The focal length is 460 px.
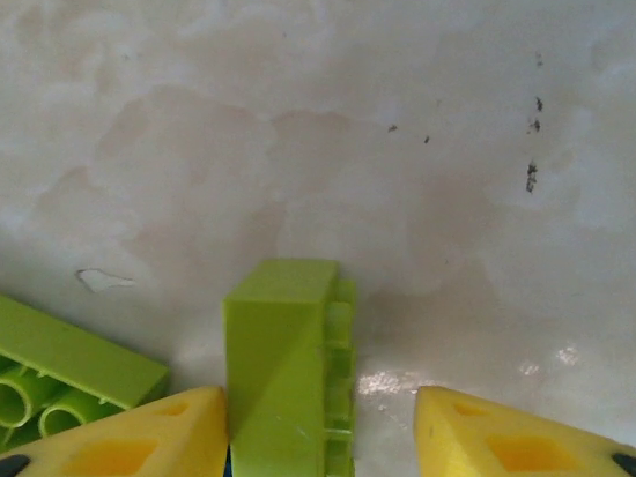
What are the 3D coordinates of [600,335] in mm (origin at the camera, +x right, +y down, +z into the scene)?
(68, 23, 108)

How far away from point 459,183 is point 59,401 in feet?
0.36

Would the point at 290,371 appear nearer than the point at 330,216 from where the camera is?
Yes

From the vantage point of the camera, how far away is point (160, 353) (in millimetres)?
126

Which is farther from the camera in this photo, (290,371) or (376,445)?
(376,445)

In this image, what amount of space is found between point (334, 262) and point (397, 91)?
0.04 meters

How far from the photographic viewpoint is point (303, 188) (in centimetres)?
11.1

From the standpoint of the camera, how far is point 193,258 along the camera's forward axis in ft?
0.39

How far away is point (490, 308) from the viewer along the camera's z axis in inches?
4.36

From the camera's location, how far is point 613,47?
9.6 cm

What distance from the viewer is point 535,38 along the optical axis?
0.320 feet

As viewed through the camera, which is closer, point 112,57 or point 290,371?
point 290,371

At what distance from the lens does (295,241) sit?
11.4 cm

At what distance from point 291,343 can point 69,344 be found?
0.07 meters

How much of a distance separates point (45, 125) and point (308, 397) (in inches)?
3.81

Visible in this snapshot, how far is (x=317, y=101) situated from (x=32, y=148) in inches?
3.03

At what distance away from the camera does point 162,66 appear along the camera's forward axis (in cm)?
11.1

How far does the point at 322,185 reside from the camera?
11.1 cm

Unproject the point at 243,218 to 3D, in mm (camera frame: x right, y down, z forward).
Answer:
(-19, -5, 115)

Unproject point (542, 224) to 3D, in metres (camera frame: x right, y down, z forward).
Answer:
(0.052, -0.003, 0.105)
